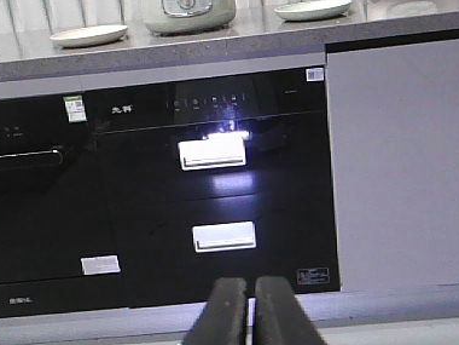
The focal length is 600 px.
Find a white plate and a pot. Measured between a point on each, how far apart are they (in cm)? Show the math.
White plate: at (329, 6), depth ≈ 144.5 cm
Pot: at (197, 3), depth ≈ 144.0 cm
Difference across the image ≈ 31.6 cm
Depth difference = 144.5 - 144.0 = 0.5 cm
Total distance = sqrt(difference across the image^2 + depth difference^2) = sqrt(31.6^2 + 0.5^2) = 31.6 cm
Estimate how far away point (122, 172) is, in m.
1.516
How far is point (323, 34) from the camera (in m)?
1.363
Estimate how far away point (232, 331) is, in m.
0.093
